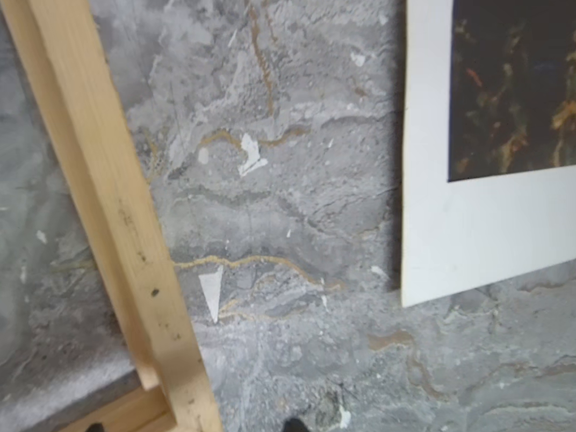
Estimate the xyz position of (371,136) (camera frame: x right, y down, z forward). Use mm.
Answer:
(32, -31, 168)

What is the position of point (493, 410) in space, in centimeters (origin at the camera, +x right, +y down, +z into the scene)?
(11.5, 10.7, 24.5)

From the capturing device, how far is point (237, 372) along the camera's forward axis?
0.14 meters

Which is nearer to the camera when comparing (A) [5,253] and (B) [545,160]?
(A) [5,253]

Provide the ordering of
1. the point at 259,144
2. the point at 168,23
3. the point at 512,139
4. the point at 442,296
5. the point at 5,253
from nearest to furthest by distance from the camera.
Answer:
the point at 5,253, the point at 168,23, the point at 259,144, the point at 442,296, the point at 512,139

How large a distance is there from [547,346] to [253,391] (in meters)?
0.21

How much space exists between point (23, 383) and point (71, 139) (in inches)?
2.88

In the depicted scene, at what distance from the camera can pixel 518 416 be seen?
0.859ft

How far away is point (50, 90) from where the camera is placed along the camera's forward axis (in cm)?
9.0

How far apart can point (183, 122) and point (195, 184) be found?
20 mm

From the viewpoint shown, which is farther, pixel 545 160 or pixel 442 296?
pixel 545 160

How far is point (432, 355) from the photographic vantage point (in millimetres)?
208

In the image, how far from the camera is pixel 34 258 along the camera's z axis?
3.72 inches

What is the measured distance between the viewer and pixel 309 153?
150 millimetres

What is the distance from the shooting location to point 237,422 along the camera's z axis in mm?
143

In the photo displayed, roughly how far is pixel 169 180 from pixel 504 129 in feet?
0.55

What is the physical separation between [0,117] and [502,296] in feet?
0.83

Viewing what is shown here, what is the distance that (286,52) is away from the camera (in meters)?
0.14

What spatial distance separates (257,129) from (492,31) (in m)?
0.13

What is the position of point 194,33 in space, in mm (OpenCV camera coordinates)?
(-32, -57, 119)

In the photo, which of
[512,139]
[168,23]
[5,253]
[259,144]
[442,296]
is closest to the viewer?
[5,253]

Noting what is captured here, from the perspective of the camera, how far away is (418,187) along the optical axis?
17.8 centimetres

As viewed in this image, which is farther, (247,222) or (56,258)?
(247,222)
